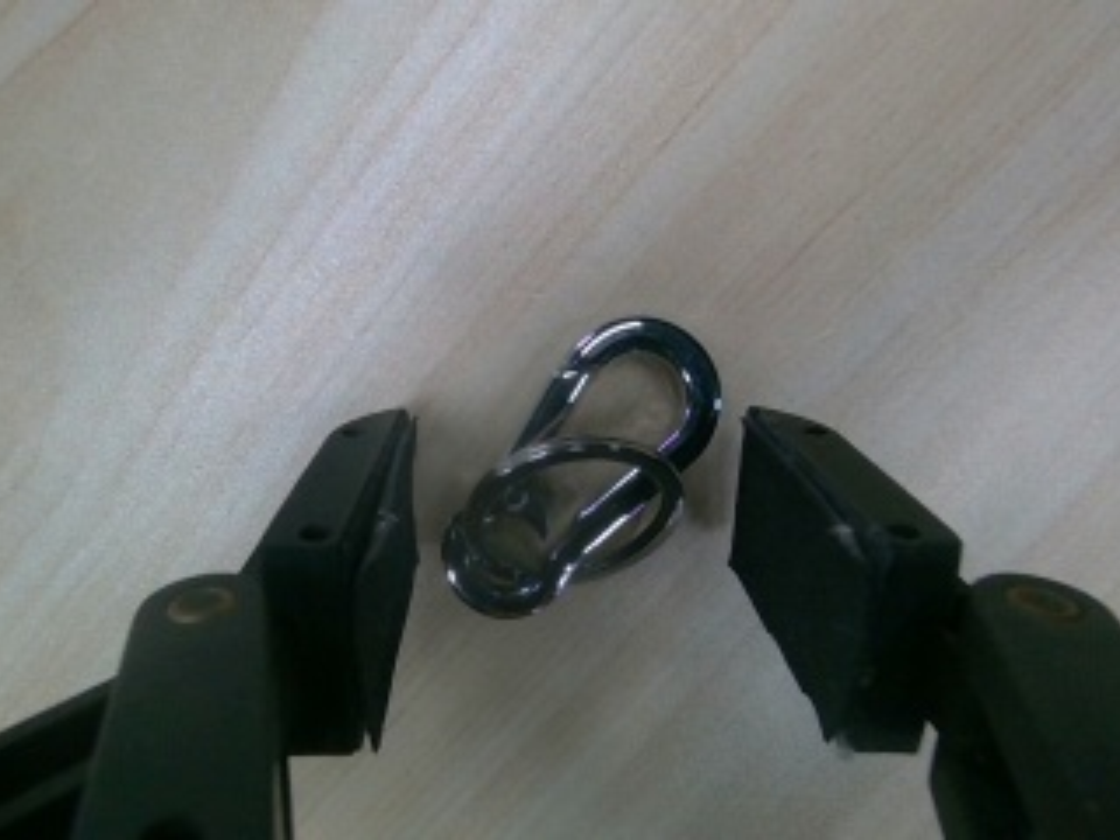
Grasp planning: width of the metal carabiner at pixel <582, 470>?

Best guess: 2.3 cm.

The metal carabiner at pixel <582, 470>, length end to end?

Maybe 4.7 cm.

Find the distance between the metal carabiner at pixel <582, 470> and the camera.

Somewhere near 9.7 cm.

